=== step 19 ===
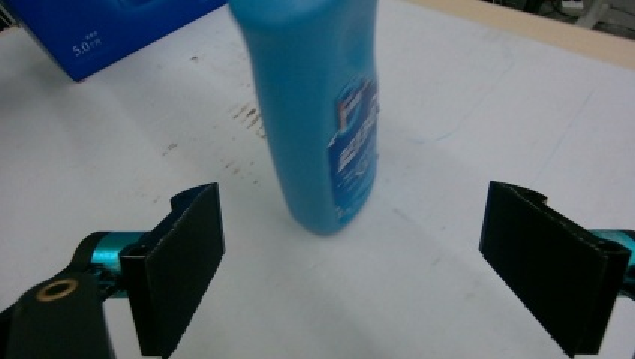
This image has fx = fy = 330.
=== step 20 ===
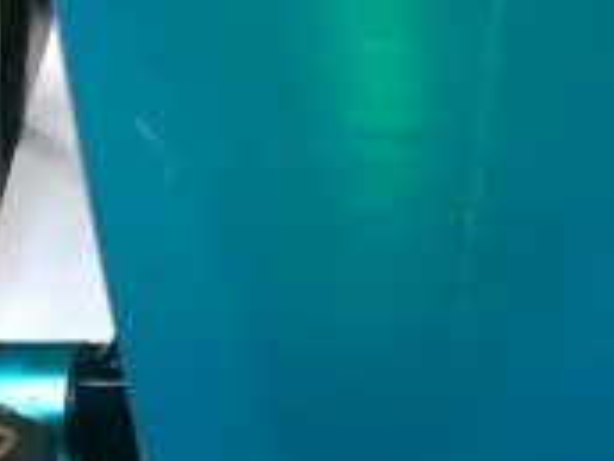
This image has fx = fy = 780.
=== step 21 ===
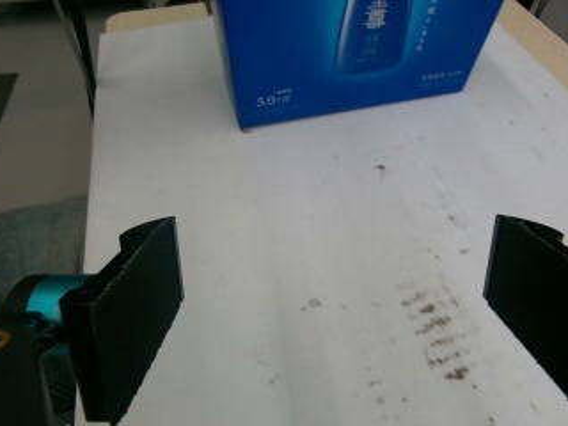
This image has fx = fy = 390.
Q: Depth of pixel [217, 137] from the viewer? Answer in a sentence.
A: In this image, the depth of pixel [217, 137] is roughly 37.8 centimetres.
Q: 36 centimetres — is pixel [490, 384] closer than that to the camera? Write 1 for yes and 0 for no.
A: 1
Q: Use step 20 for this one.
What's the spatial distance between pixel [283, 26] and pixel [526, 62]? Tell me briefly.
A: The distance separating pixel [283, 26] and pixel [526, 62] is roughly 1.3 centimetres.
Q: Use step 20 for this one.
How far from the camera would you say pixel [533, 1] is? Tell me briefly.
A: The camera depth at pixel [533, 1] is 3.9 centimetres.
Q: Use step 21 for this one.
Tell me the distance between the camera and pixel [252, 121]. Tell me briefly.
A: From the lens, pixel [252, 121] is about 37.7 centimetres away.
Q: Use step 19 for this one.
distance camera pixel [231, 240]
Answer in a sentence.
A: From the look of it, pixel [231, 240] is 23.7 centimetres from the camera.
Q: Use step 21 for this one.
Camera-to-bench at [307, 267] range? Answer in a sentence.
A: The bench at [307, 267] has a depth from the camera of 29.6 centimetres.
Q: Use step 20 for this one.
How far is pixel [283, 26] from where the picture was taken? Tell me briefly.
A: Measured from the camera, pixel [283, 26] is 4.1 centimetres away.
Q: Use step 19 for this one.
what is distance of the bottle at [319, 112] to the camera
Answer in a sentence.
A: The bottle at [319, 112] appears at a camera distance of 14.9 centimetres.
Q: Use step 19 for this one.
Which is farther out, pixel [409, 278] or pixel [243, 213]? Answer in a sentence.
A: Between pixel [409, 278] and pixel [243, 213], the object deeper in the scene is pixel [243, 213].
